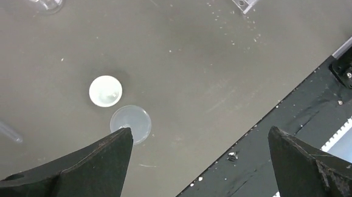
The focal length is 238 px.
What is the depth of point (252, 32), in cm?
42.5
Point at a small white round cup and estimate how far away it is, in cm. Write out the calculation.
Position in the image: (105, 90)
Edge pixels: (98, 105), (113, 76)
Size in the image = sqrt((113 - 98)^2 + (105 - 76)^2) = 33 px
Real size ≈ 4.6 cm
Depth = focal length * real size / size in the image = 238 * 4.6 / 33 = 33.2 cm
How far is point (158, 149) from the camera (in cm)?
38.9
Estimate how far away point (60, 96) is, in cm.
36.6
